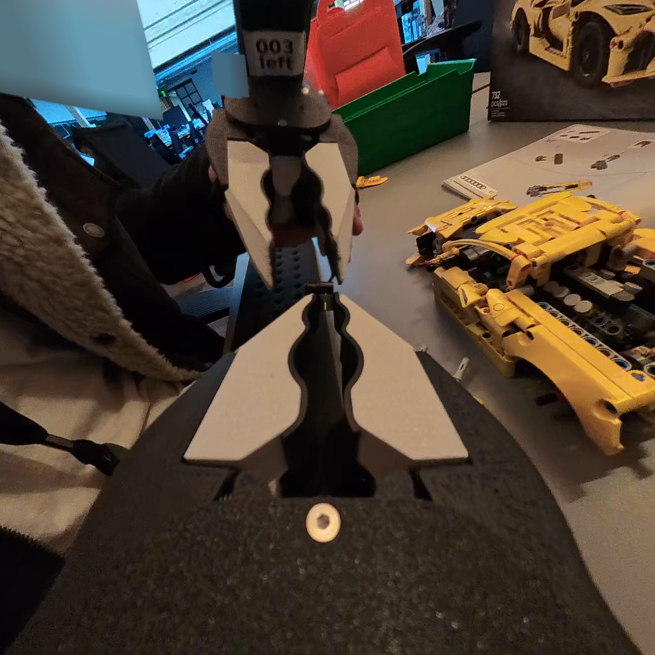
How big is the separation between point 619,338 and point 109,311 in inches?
13.63

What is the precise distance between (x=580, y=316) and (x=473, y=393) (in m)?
0.078

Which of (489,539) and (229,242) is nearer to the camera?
(489,539)

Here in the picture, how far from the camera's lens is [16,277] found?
0.193 meters

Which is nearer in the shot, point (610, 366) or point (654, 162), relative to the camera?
point (610, 366)

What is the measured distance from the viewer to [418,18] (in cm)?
325.1

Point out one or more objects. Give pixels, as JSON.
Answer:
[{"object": "half-built yellow car", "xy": [539, 299]}]

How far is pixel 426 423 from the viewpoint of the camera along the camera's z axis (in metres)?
0.071

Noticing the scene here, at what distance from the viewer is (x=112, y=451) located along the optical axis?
20.7 cm

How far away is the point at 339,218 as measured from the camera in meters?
0.166

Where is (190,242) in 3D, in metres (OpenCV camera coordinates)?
(-0.172, -0.108, 0.357)

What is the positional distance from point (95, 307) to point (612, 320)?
0.355 metres

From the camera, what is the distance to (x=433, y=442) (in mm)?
67

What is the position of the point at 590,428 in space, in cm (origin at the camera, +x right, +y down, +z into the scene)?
(12.1, 4.6, 13.0)

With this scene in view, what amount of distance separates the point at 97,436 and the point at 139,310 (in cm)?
11.7

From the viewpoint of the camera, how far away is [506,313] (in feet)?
0.565

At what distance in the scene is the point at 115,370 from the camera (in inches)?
10.55

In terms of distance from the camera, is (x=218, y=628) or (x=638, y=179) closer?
(x=218, y=628)
